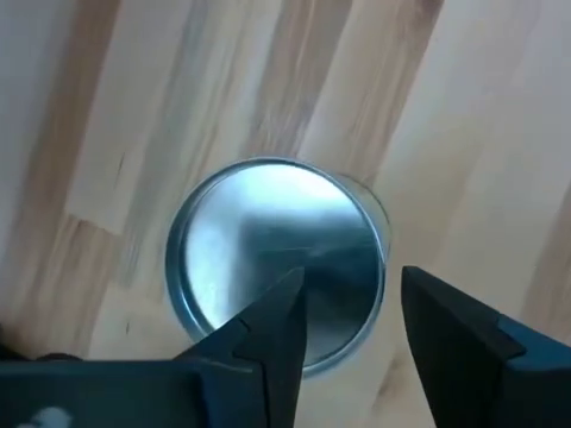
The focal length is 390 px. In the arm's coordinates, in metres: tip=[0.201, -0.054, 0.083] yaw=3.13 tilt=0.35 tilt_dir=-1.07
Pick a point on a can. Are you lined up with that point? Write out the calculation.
Can: at (276, 257)
Going straight down, the gripper lands at: (355, 279)
Gap right in the image ~ -0.024 m
Gap up in the image ~ 0.006 m
Image right, in the arm's axes = (cos(yaw), sin(yaw)) = (cos(3.13), sin(3.13)) = (-1.000, 0.012)
Image up, in the arm's axes = (-sin(yaw), cos(yaw)) = (-0.012, -1.000)
Move = gap right * image right + gap up * image up = -0.024 * (-1.000, 0.012) + 0.006 * (-0.012, -1.000) = (0.024, -0.006) m
Target = tip + move = (0.201, -0.054) + (0.024, -0.006) = (0.225, -0.060) m
Length of the move = sqrt(0.024**2 + (-0.006)**2) = 0.025 m
Lined up (within 0.02 m)? 0.025 >= 0.02, so no
